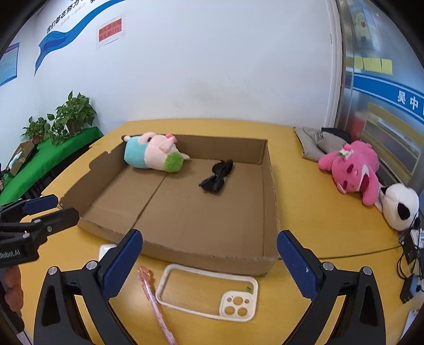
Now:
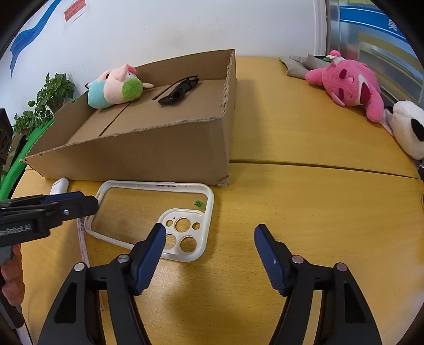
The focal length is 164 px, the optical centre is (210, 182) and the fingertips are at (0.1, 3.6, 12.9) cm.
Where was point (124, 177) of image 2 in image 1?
[185, 263]
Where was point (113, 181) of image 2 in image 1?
[177, 265]
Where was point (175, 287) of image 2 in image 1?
[234, 335]
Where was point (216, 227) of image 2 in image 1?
[260, 302]
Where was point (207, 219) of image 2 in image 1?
[254, 298]
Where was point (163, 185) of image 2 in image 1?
[220, 275]
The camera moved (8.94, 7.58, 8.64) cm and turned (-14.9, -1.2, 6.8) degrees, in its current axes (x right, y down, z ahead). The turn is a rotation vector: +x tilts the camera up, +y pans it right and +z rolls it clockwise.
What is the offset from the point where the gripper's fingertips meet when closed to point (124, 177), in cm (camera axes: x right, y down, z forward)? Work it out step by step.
Match in image 1: (185, 263)
Lens distortion: too large to triangulate
Estimated depth: about 17.0 cm
Right of the camera: about -9.9 cm
Down from the camera: about -0.6 cm
From the fingertips = (right, down, depth) - fingertips = (-9.9, -0.6, 17.0) - (0.1, 3.6, 12.9) = (-10.0, -4.2, 4.1) cm
Would closing now pinch that exact spot? no
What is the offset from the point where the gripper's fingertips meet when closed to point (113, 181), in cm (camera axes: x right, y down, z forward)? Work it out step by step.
Match in image 1: (177, 265)
Lens distortion: too large to triangulate
Estimated depth: about 18.0 cm
Right of the camera: about -12.1 cm
Down from the camera: about -0.2 cm
From the fingertips = (right, down, depth) - fingertips = (-12.1, -0.2, 18.0) - (0.1, 3.6, 12.9) = (-12.2, -3.8, 5.1) cm
Would closing now pinch that exact spot? no
